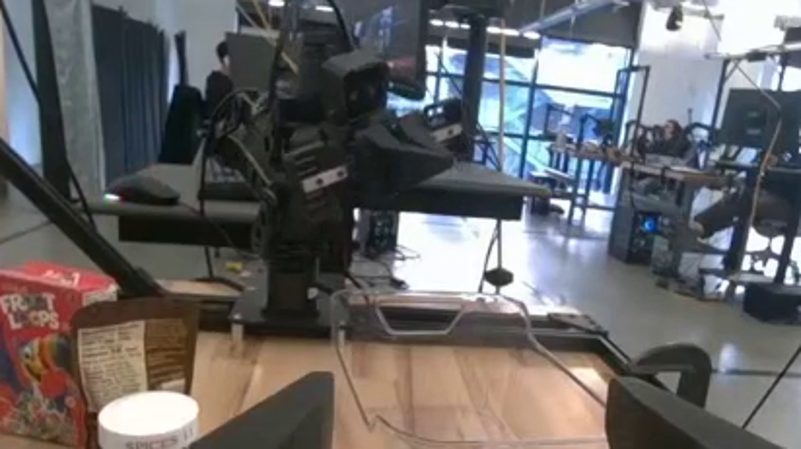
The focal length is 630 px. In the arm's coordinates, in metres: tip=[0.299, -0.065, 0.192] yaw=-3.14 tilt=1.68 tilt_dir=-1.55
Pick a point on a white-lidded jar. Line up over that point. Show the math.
White-lidded jar: at (146, 422)
Spot straight below the gripper: below the picture
Error right in the picture ≈ -0.129 m
Error up in the picture ≈ 0.163 m
Picture right, in the arm's axes = (cos(yaw), sin(yaw)) = (cos(-3.14), sin(-3.14)) = (-1.000, -0.002)
Picture up, in the arm's axes = (-sin(yaw), cos(yaw)) = (0.002, -1.000)
Move = error right * picture right + error up * picture up = -0.129 * (-1.000, -0.002) + 0.163 * (0.002, -1.000) = (0.129, -0.163) m
Goal = tip + move = (0.299, -0.065) + (0.129, -0.163) = (0.428, -0.228) m
Length of the move = sqrt(0.129^2 + (-0.163)^2) = 0.208 m
Lined up already (within 0.02 m)? 0.208 >= 0.02, so no
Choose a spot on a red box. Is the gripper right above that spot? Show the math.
Red box: at (37, 292)
Spot straight below the gripper: below the picture
Error right in the picture ≈ -0.268 m
Error up in the picture ≈ 0.311 m
Picture right, in the arm's axes = (cos(yaw), sin(yaw)) = (cos(-3.14), sin(-3.14)) = (-1.000, -0.002)
Picture up, in the arm's axes = (-sin(yaw), cos(yaw)) = (0.002, -1.000)
Move = error right * picture right + error up * picture up = -0.268 * (-1.000, -0.002) + 0.311 * (0.002, -1.000) = (0.269, -0.310) m
Goal = tip + move = (0.299, -0.065) + (0.269, -0.310) = (0.568, -0.375) m
Length of the move = sqrt(0.269^2 + (-0.310)^2) = 0.410 m
Lined up (within 0.02 m)? 0.410 >= 0.02, so no
